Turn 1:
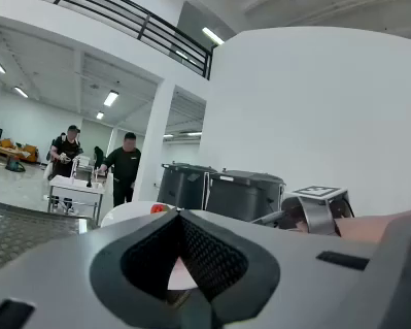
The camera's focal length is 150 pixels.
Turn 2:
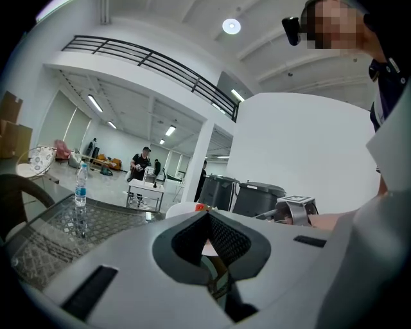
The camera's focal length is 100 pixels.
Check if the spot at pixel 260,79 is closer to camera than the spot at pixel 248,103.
nope
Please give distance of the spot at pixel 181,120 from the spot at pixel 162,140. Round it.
approximately 249 centimeters
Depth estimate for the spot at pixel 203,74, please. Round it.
approximately 227 centimeters
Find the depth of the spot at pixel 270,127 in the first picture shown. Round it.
approximately 188 centimeters
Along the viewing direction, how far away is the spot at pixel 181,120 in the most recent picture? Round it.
approximately 288 centimeters
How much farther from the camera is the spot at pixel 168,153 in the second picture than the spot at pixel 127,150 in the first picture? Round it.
378 centimeters
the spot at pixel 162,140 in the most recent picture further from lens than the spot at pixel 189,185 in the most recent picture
yep
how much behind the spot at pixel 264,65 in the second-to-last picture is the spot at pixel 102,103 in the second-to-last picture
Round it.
approximately 173 centimeters
